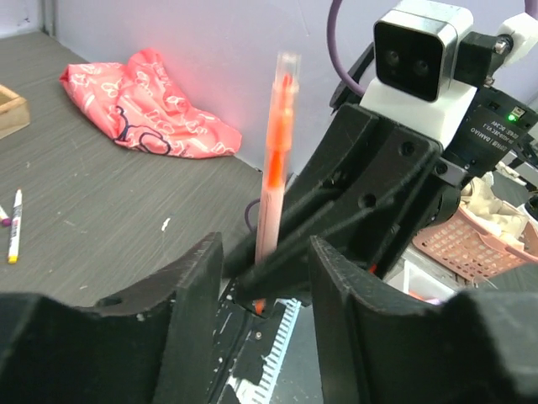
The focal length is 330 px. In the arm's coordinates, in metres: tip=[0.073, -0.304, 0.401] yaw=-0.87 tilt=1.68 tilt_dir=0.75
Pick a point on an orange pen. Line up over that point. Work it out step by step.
Orange pen: pixel (279, 138)
Where the gripper would land: (250, 260)
Gap right in the picture ≈ -0.013 m, ignoring height (the point only appears right of the landing spot because of the viewpoint)
Gap up in the picture ≈ 0.012 m
Picture right, in the arm's axes = (cos(yaw), sin(yaw)) = (cos(-0.87), sin(-0.87)) = (0.645, -0.764)
Picture up, in the arm's axes = (-sin(yaw), cos(yaw)) = (0.764, 0.645)
Move = gap right × picture right + gap up × picture up = -0.013 × (0.645, -0.764) + 0.012 × (0.764, 0.645) = (0.001, 0.018) m
New position = tip + move = (0.073, -0.304) + (0.001, 0.018) = (0.074, -0.286) m
Distance to move = √(0.001² + 0.018²) = 0.018 m
Lined up already (within 0.02 m)? 0.018 < 0.02, so yes
